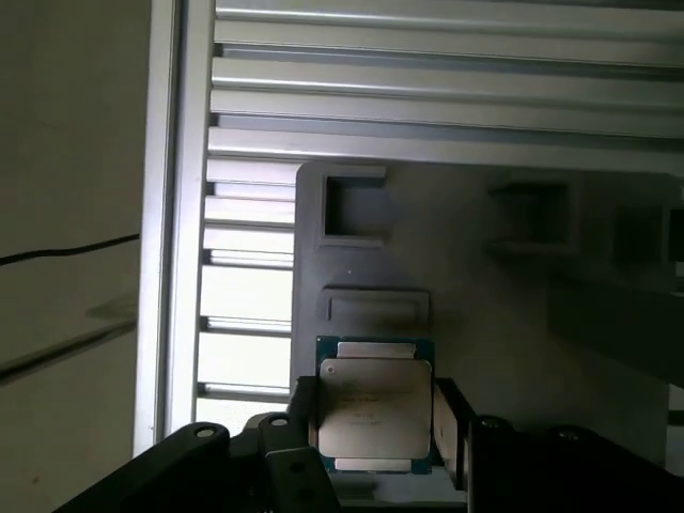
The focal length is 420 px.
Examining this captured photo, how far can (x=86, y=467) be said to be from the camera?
44.39 inches

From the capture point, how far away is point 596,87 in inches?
9.40

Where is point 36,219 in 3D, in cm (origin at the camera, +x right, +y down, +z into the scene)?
(-78.3, -10.7, 106.9)

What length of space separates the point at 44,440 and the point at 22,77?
3.117ft

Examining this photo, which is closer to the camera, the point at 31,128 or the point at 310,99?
the point at 310,99

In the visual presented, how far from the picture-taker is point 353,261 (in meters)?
0.238

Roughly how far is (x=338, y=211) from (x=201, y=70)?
0.114m

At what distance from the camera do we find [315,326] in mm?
237

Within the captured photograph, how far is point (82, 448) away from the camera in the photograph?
1.124 m

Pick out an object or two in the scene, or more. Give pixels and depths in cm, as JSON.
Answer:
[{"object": "cpu", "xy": [377, 405], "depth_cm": 15.8}]

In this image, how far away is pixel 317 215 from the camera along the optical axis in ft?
0.655

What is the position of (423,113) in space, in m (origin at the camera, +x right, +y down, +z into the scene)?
(0.046, -0.085, 0.241)

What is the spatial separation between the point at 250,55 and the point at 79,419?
1.219m

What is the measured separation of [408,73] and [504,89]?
0.056 metres

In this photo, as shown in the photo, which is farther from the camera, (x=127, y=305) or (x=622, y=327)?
(x=127, y=305)

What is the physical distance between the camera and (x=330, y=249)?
0.781 feet

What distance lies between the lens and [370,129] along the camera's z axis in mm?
243

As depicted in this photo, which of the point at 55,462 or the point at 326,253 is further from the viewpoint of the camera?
the point at 55,462
